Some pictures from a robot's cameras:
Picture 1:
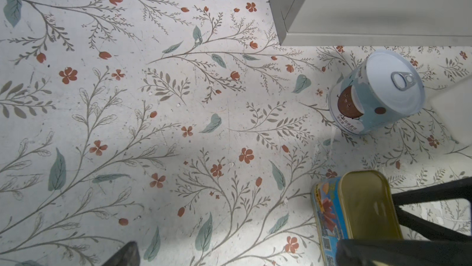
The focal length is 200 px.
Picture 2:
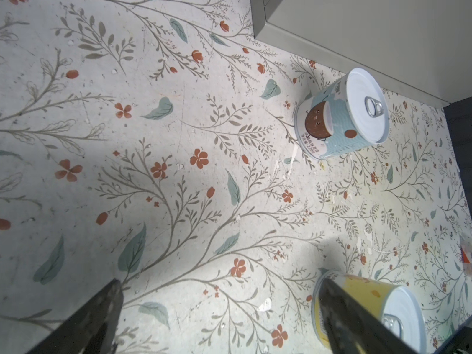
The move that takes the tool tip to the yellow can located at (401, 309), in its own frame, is 16.1cm to the right, 8.8cm down and 4.4cm forward.
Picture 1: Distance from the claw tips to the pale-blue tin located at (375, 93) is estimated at 20.1cm.
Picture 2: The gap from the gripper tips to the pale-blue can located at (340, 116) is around 18.2cm.
